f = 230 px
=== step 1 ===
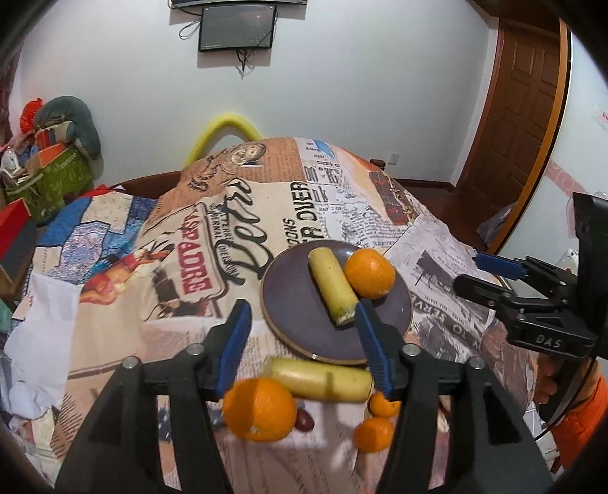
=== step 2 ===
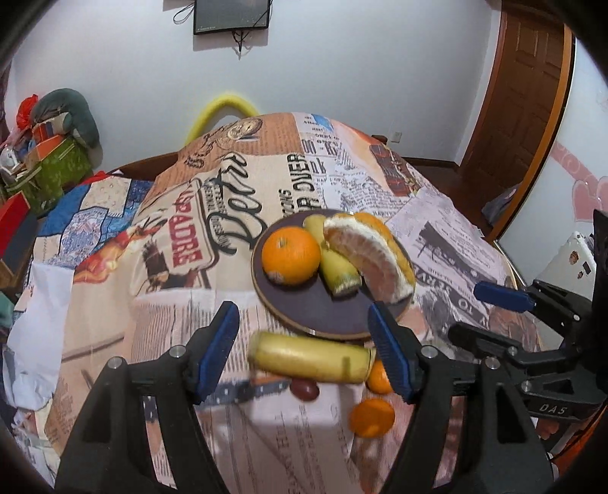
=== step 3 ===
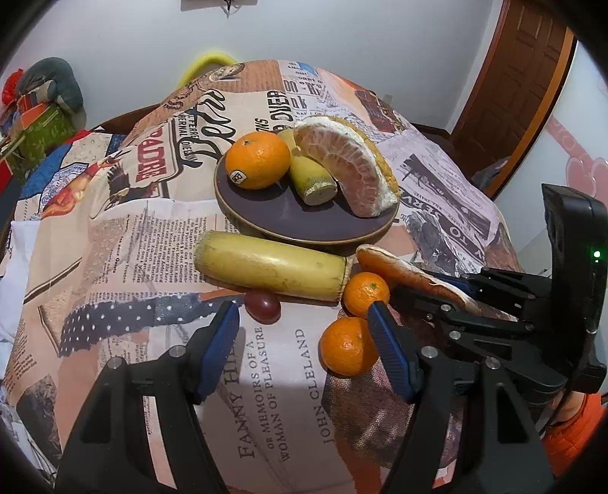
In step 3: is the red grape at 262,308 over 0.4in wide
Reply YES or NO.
YES
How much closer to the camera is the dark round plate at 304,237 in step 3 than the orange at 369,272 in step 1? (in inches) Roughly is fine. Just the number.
3
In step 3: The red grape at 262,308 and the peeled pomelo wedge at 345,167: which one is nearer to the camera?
red grape
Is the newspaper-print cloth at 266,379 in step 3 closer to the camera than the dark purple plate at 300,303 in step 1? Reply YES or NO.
YES
